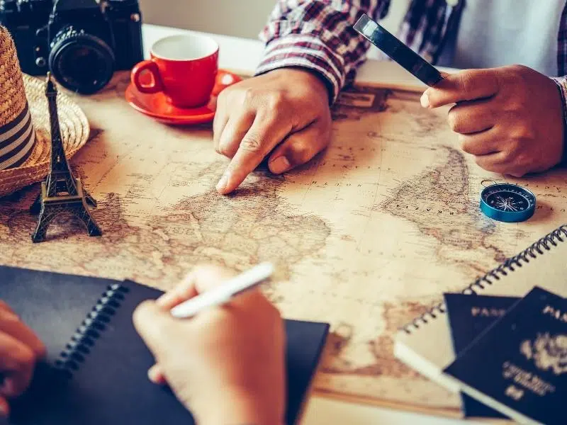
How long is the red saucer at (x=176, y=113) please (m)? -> 0.107m
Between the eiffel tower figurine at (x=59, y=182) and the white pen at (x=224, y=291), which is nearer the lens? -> the white pen
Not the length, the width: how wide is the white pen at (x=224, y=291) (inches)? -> 0.5in
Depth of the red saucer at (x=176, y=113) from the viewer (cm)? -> 93.7cm
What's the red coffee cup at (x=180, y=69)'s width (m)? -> 0.071m
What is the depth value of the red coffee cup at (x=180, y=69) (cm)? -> 91.8cm
